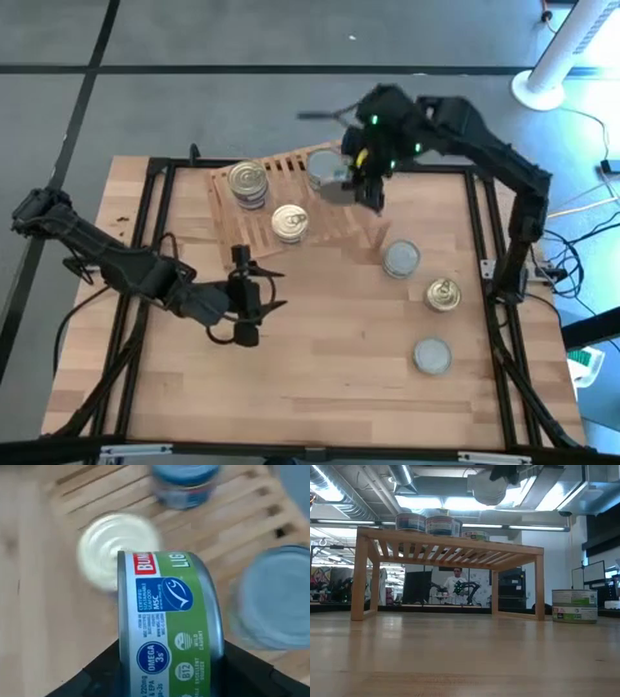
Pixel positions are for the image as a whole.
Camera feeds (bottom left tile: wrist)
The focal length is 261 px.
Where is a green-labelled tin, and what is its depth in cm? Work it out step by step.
Pixel: (168, 660)
Opposite edges: (120, 648), (222, 643)
Apparent span = √((222 - 120)² + (648 - 643)²) = 102 px
Actual span ≈ 3.3 cm
Distance = focal length · actual span / apparent span = 261 · 3.3 / 102 = 8.4 cm
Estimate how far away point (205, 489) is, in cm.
27.3
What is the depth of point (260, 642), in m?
0.199
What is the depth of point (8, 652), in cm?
45.5
